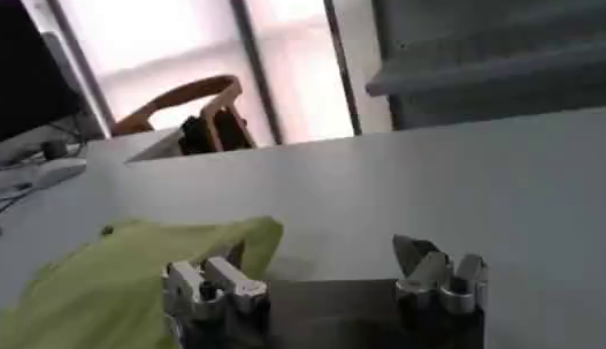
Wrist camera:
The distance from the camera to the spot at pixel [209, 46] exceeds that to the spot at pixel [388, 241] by 160.9cm.
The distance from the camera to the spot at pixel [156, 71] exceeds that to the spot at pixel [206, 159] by 149.1cm.
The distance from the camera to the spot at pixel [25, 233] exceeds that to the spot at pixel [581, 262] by 34.1cm.
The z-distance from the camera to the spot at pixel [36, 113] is 100.1cm.
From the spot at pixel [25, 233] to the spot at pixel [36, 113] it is 56.4cm.
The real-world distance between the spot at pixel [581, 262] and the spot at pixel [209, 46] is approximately 193.8cm.
